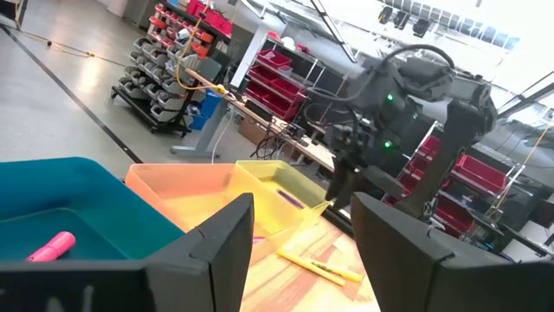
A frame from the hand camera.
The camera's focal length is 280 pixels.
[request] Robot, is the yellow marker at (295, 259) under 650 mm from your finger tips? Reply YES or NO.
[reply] YES
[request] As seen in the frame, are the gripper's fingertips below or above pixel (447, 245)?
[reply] above
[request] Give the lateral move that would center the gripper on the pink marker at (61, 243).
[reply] 219 mm left
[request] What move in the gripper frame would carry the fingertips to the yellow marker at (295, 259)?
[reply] 17 mm right, 278 mm down, 304 mm forward
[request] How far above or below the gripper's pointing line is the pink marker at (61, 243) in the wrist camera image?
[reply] 111 mm down
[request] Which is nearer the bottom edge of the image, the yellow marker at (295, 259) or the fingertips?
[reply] the yellow marker at (295, 259)
